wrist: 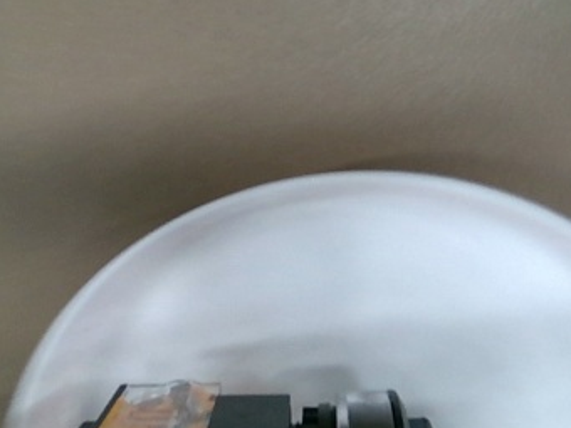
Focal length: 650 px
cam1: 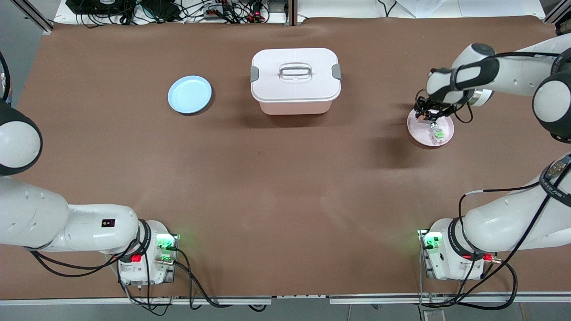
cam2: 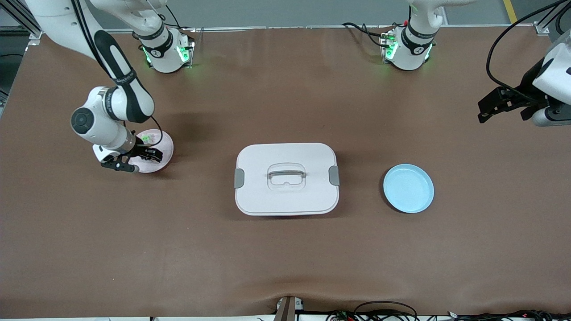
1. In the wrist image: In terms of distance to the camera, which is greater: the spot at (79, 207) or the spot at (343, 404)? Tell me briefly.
My answer is the spot at (79, 207).
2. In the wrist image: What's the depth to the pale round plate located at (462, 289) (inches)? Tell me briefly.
I'd estimate 6.4 inches.
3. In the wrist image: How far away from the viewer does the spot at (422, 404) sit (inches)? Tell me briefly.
The depth is 6.7 inches.
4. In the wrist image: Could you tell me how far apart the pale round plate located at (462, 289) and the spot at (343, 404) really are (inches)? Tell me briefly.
Straight line: 1.7 inches.
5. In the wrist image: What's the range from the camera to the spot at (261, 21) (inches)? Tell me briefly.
Its depth is about 6.2 inches.
